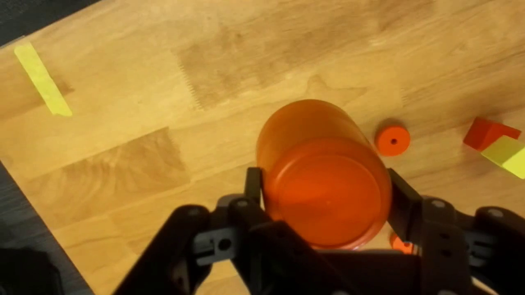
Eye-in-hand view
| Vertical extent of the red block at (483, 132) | 0.030 m |
